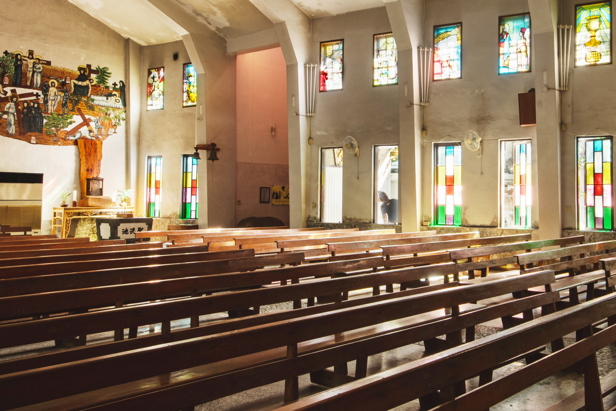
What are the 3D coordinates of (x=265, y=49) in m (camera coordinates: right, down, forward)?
(-0.97, -3.99, 16.21)

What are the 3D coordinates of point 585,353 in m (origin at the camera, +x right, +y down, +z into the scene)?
(1.09, 0.57, 2.39)

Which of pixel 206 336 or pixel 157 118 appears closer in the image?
pixel 206 336

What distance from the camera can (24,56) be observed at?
50.3ft

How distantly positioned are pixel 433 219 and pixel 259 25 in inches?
245

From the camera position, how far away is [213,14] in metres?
14.9

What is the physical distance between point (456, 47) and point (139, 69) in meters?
9.12

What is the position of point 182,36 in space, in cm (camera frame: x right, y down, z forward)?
(-281, -401, 1521)

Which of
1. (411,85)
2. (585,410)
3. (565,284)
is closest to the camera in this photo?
(585,410)

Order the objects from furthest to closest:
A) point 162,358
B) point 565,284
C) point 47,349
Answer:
point 47,349 > point 565,284 > point 162,358

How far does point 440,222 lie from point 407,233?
243cm

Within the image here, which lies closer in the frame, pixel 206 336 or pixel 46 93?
pixel 206 336

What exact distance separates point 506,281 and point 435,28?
31.6 feet

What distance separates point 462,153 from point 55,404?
1008 centimetres

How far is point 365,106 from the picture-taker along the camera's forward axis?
13.2 meters

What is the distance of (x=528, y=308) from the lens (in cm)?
315

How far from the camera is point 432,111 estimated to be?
1206cm

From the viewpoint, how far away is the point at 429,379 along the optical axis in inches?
72.0

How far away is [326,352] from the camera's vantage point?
2402mm

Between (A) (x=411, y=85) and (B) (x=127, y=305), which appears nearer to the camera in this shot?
(B) (x=127, y=305)

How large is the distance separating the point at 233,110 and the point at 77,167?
3.97m

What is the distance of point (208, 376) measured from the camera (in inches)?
76.2

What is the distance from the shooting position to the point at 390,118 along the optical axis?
12829 millimetres
